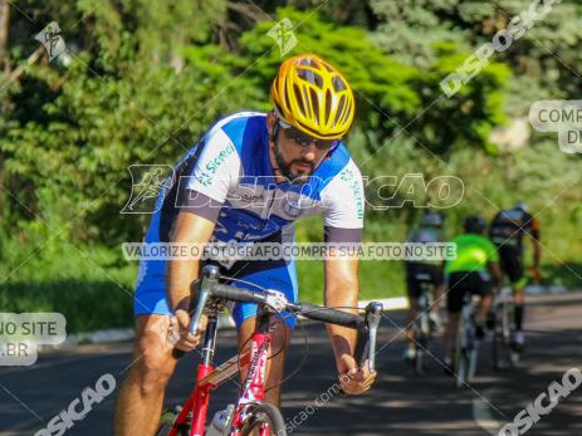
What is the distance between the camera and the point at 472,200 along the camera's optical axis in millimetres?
47044

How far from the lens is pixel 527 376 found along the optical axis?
21.4 metres

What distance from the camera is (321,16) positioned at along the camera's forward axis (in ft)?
117

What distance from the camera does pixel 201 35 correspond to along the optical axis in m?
36.8

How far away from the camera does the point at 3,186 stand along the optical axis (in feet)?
119

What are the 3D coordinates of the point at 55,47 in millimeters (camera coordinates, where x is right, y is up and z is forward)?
(-4277, 3110, 35172)

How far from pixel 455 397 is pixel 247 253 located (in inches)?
453

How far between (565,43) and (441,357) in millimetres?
20934

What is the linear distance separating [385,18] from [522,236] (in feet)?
61.3

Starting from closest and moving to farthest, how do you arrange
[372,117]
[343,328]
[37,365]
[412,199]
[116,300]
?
[343,328] < [37,365] < [116,300] < [372,117] < [412,199]

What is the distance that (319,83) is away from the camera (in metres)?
6.72

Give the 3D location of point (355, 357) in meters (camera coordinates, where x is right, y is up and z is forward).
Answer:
(0.23, -0.50, 6.88)

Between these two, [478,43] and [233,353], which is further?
[478,43]

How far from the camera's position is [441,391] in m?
19.5

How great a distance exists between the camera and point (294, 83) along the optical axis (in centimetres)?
671

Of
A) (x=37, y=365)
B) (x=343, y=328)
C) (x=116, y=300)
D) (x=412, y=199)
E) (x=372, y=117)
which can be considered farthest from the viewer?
(x=412, y=199)

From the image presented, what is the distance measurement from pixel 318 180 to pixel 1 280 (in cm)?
2245

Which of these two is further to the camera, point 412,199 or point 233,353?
point 412,199

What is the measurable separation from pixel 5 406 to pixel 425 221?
264 inches

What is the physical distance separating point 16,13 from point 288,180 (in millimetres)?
33775

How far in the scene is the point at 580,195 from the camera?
185 ft

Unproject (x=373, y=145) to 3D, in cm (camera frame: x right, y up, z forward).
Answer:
(174, 153, 4050)

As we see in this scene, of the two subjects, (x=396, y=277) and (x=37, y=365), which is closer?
(x=37, y=365)
